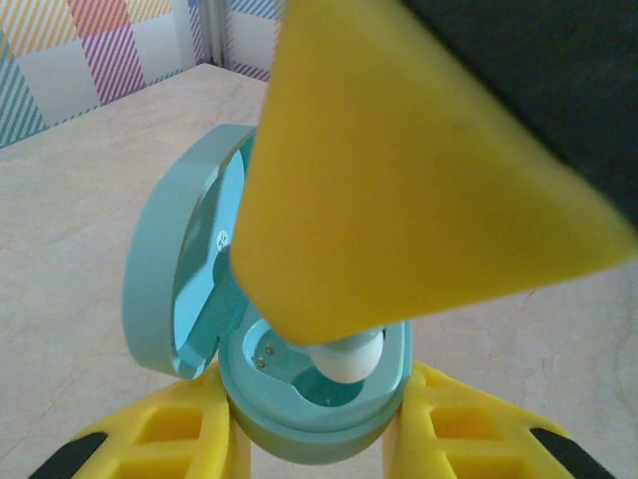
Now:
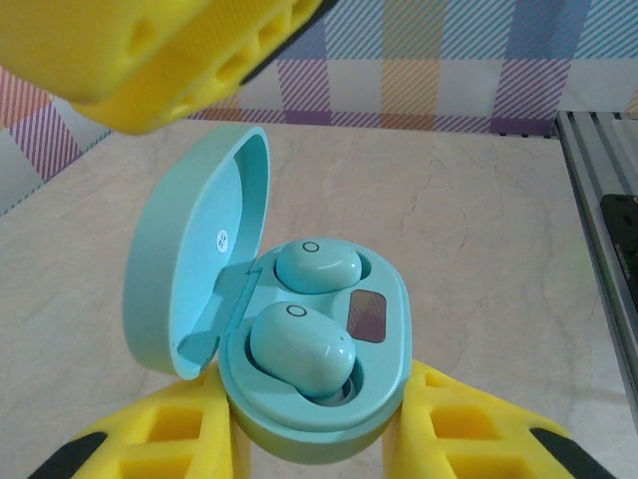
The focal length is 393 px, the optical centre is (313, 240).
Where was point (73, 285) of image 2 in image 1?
[108, 219]
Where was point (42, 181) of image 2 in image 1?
[99, 102]
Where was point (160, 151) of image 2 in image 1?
[226, 104]
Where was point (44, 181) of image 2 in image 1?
[101, 103]
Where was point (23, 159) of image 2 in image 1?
[87, 74]
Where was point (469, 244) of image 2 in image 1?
[537, 294]
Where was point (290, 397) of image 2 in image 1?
moved
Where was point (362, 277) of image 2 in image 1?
moved
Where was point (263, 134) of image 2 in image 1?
moved
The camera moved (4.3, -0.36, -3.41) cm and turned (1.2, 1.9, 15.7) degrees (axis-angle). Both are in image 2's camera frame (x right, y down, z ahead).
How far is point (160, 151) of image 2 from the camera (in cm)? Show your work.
Same point in image 1: (226, 104)
Lens distortion: small
Without the rotation = (226, 104) rotated by (-1.2, -1.9, -15.7) degrees = (180, 142)
Parallax in x = 180 − 160 = 20 px
Pixels from centre = 180 − 313 = -133 px
Depth = (focal length × move right − pixels from centre × move ahead) / parallax = (393 × 4.3 − (-133) × (-3.41)) / 20 = (1689.9 − 453.53) / 20 = 1236.37 / 20 = 61.8 cm
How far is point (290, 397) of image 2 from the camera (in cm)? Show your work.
Same point in image 1: it moved, so can't triangulate
Depth by eye ≈ 6.9 cm
